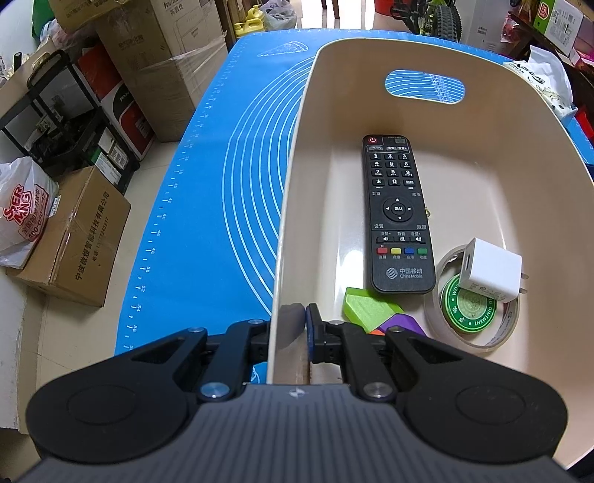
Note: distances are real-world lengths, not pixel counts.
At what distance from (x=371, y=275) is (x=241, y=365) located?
0.14 meters

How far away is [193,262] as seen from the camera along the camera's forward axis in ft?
0.79

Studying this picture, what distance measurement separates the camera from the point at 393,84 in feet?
1.08

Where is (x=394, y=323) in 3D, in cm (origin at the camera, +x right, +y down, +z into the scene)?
(6.7, 5.5, 18.0)

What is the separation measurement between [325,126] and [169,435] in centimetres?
22.5

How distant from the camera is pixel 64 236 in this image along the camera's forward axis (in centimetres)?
57.3

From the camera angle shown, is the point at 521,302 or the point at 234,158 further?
the point at 234,158

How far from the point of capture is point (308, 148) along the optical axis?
0.15 m

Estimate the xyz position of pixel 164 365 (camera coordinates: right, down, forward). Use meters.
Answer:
(-0.037, 0.034, 0.064)

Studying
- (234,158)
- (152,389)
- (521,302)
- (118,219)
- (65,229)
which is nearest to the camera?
(152,389)

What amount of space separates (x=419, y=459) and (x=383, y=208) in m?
0.20

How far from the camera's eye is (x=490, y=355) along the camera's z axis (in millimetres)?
168

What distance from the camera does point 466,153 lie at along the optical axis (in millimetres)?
249

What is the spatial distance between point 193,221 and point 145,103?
2.875ft

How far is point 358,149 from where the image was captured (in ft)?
0.89

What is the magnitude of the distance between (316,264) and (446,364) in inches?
5.63

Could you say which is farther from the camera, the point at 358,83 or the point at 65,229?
the point at 65,229

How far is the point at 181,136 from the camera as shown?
966 mm

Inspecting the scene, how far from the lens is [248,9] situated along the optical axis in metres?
1.15

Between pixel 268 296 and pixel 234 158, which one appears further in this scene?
pixel 234 158

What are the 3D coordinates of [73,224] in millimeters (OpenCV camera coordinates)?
(-641, -53, 598)

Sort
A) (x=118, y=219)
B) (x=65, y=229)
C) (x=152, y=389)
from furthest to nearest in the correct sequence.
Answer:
(x=118, y=219)
(x=65, y=229)
(x=152, y=389)

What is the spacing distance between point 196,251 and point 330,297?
0.421 feet
